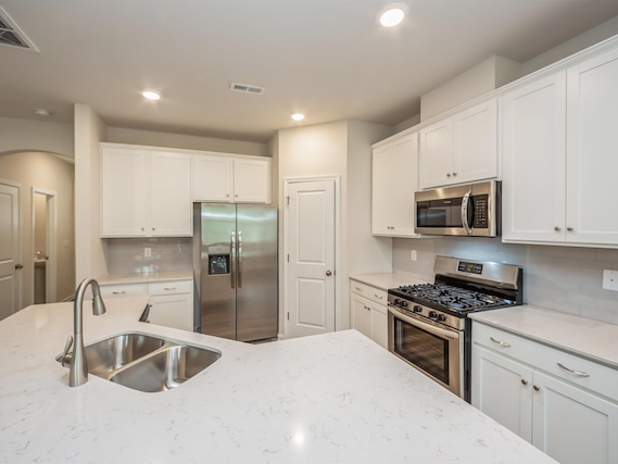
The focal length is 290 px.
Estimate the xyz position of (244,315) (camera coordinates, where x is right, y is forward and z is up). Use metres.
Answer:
(-0.78, 3.48, -1.01)

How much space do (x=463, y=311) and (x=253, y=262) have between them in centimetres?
230

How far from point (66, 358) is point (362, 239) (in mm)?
2886

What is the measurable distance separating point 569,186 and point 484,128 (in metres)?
0.70

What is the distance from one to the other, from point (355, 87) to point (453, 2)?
1.06m

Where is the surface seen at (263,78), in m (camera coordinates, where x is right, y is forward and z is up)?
(-0.39, 2.45, 1.30)

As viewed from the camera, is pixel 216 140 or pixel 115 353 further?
pixel 216 140

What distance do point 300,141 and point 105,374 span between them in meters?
3.00

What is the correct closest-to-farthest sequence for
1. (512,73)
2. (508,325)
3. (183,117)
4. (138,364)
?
(138,364), (508,325), (512,73), (183,117)

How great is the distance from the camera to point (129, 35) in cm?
186

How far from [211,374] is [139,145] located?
135 inches

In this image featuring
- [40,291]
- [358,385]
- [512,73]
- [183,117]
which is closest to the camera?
[358,385]

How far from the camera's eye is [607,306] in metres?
1.76

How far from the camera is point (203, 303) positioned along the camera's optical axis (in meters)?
3.31

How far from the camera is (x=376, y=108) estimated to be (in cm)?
310

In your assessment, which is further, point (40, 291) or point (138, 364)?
point (40, 291)

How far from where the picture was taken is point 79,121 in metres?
2.88

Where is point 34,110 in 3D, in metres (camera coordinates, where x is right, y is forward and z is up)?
(-2.92, 2.98, 1.29)

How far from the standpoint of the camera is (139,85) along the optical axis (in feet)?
8.25

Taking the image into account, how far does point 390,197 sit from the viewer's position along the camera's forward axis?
318 centimetres

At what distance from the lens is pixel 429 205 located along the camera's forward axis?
2.60 m

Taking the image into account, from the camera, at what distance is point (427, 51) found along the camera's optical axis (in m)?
2.11

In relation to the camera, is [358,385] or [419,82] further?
[419,82]
